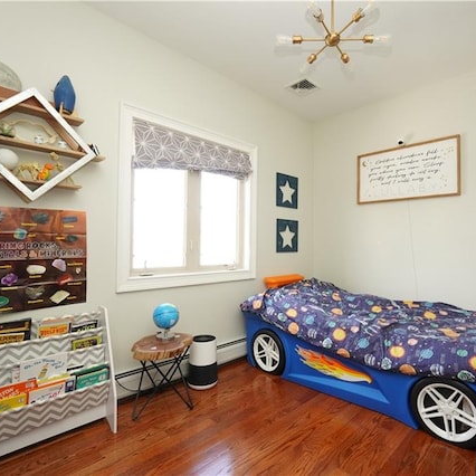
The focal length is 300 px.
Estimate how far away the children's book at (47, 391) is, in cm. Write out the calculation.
Edge pixels: (28, 396), (65, 386)
Real span ≈ 21.4 cm
Span in the image = √((65 − 28)² + (396 − 386)²) = 38 px
Depth = focal length × real span ÷ span in the image = 300 × 21.4 ÷ 38 = 168.9 cm
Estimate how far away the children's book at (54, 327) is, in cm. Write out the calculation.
Edge pixels: (36, 329), (70, 326)
Real span ≈ 20.6 cm
Span in the image = √((70 − 36)² + (329 − 326)²) = 34 px
Depth = focal length × real span ÷ span in the image = 300 × 20.6 ÷ 34 = 181.8 cm
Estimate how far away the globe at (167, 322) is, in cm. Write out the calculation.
Edge pixels: (165, 303), (165, 339)
Real span ≈ 25.6 cm
Span in the image = 339 − 303 = 36 px
Depth = focal length × real span ÷ span in the image = 300 × 25.6 ÷ 36 = 213.3 cm
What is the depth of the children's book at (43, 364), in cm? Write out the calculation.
Edge pixels: (18, 373), (67, 362)
Real span ≈ 27.8 cm
Span in the image = √((67 − 18)² + (373 − 362)²) = 50 px
Depth = focal length × real span ÷ span in the image = 300 × 27.8 ÷ 50 = 166.8 cm
